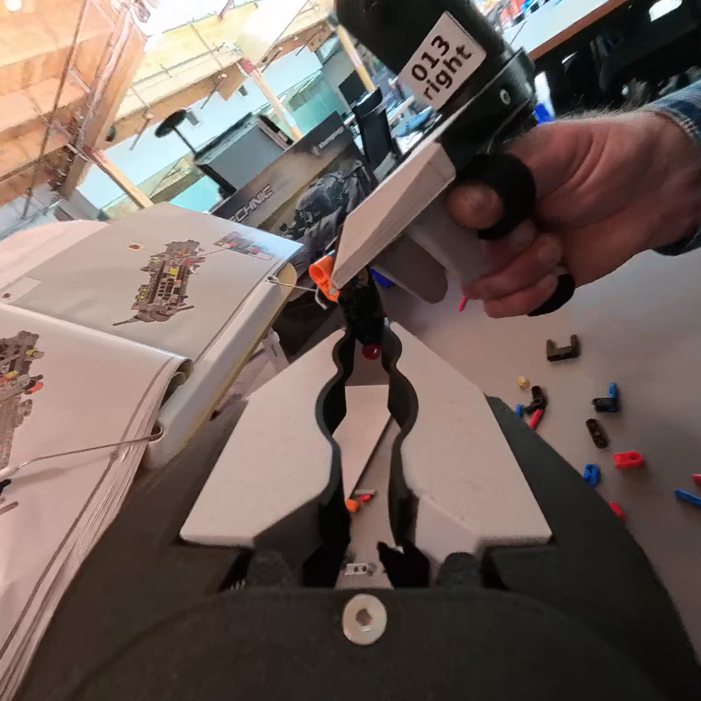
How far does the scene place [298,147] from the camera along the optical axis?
2.163ft

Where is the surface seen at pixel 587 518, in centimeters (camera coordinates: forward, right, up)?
(6.3, 4.3, -3.0)

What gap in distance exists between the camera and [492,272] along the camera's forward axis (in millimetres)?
193

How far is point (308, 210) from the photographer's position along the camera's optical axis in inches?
26.71

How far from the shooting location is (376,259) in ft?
0.55

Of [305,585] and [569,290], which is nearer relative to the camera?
[569,290]

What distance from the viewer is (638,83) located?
5.762 feet

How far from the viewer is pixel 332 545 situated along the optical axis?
0.987 ft

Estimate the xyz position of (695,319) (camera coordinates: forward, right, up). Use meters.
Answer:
(0.262, 0.258, 0.022)

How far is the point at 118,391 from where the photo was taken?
0.25m

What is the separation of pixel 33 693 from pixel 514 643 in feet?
0.20

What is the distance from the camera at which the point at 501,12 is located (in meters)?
4.34

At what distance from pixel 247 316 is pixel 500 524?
300 mm

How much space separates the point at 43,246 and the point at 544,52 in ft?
5.36

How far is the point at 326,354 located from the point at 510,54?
20.0 centimetres

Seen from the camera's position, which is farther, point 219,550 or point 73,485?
point 73,485

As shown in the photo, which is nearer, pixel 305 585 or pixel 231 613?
pixel 231 613

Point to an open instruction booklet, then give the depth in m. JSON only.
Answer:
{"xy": [73, 354], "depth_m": 0.264}
